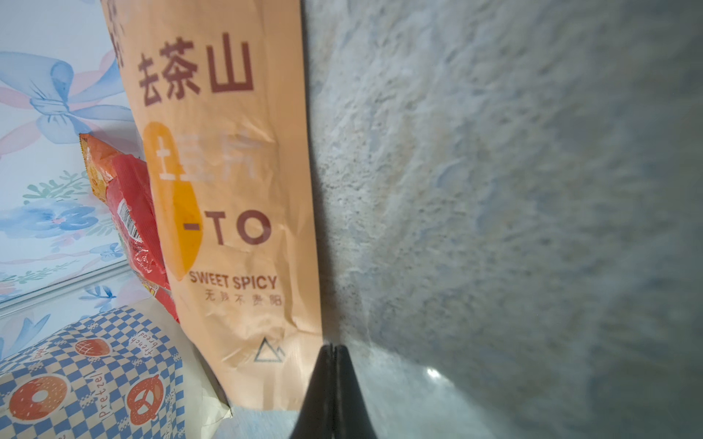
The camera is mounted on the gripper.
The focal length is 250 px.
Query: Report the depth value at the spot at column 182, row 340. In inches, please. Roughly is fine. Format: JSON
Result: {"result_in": 16}
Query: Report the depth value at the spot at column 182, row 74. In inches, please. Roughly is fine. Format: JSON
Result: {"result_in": 3}
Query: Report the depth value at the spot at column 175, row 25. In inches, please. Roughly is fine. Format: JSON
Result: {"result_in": 3}
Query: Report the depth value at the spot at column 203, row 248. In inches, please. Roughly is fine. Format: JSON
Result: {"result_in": 4}
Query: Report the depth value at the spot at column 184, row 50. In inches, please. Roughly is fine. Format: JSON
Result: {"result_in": 3}
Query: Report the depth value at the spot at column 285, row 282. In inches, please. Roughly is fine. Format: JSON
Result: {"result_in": 4}
